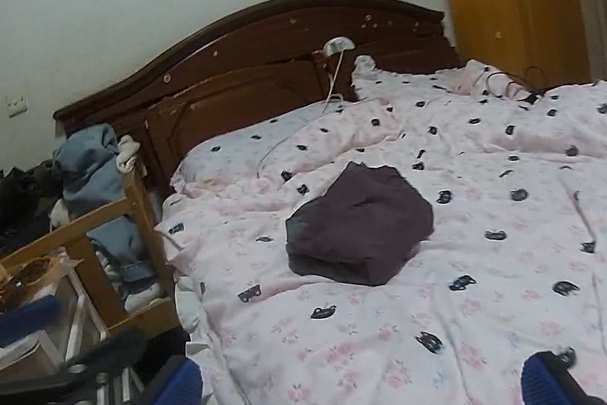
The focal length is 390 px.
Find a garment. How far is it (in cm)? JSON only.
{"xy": [359, 232], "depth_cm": 52.8}
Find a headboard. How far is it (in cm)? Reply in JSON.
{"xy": [256, 62], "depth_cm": 133.2}
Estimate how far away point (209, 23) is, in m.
1.228
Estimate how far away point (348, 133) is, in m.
1.085
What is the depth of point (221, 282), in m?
0.563
